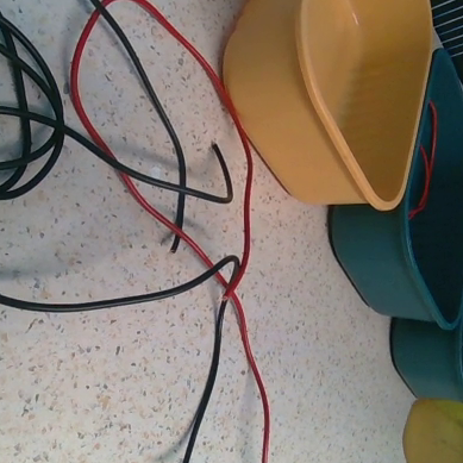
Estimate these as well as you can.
Prompt: To get to the orange bin at pixel (327, 55) in this view, which way must the teal bin at pixel (405, 264) slide, left or right?
Response: left

Prompt: Picture-wise, does getting the orange bin at pixel (327, 55) to the teal bin at pixel (405, 264) require moving it down or up?
Response: down

